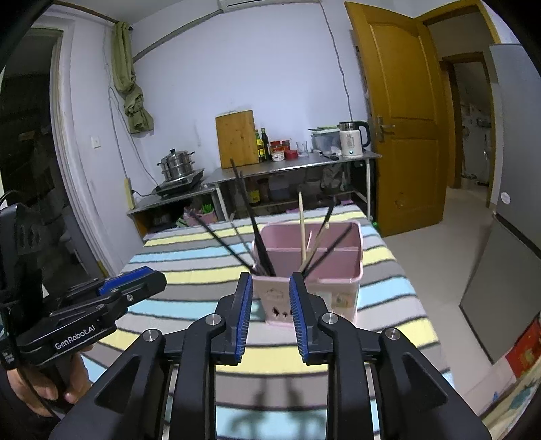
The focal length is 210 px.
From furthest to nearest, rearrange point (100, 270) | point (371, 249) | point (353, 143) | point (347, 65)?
point (100, 270) → point (347, 65) → point (353, 143) → point (371, 249)

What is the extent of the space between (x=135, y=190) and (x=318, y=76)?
1.75m

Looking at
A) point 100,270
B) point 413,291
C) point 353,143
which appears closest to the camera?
point 413,291

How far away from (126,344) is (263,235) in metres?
0.36

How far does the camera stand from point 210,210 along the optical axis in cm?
137.7

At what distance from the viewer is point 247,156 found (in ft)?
5.13

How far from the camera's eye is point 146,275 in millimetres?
146

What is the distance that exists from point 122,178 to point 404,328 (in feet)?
5.69

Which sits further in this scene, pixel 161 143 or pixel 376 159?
pixel 161 143

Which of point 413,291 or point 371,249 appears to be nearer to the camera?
point 413,291

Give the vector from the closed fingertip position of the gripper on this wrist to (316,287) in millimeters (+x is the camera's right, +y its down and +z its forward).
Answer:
(57, 37, 114)

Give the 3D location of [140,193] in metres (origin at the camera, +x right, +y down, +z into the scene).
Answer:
(-1.070, -0.281, 1.480)

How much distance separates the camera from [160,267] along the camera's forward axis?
0.53 metres

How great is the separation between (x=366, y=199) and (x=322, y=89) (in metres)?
0.95

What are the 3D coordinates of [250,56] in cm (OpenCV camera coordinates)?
(-14.9, -138.5, 125.7)

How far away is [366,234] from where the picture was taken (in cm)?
48.2

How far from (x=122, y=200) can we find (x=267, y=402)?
5.131 feet

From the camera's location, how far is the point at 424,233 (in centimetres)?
149.1

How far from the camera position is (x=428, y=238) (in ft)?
4.64

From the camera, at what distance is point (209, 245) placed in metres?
0.59

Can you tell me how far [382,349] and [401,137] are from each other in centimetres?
164.3

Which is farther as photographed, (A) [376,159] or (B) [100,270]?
(B) [100,270]

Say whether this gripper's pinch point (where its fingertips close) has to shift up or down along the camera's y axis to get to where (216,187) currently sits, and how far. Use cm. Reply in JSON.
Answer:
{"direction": "up", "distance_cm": 29.5}

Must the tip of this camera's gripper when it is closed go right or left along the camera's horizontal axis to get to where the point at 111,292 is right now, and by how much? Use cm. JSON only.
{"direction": "left", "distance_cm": 11.7}

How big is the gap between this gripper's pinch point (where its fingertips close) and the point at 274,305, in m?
0.18

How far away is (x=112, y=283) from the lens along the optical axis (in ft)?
0.47

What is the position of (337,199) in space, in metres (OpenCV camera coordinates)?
(0.501, -0.205, 1.459)
